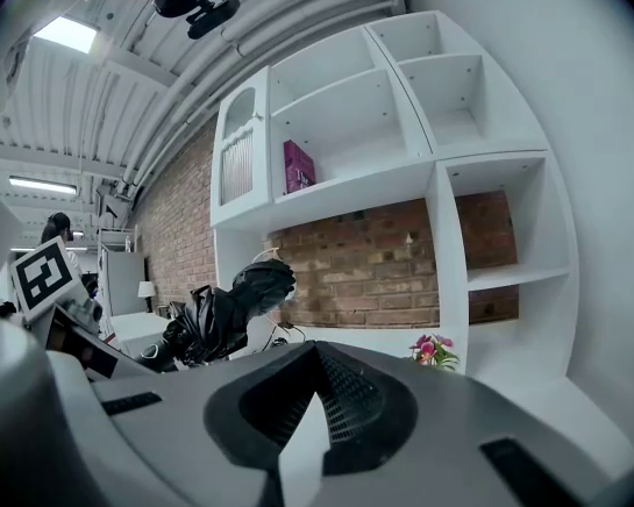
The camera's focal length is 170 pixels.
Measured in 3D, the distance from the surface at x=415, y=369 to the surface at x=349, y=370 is 2.9 cm.
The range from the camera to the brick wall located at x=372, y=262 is 66.2 cm.
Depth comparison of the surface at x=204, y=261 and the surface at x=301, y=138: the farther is the surface at x=204, y=261.
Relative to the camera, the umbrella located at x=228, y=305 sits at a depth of 20.6 cm.
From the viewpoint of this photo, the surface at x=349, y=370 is 6.8 cm away.
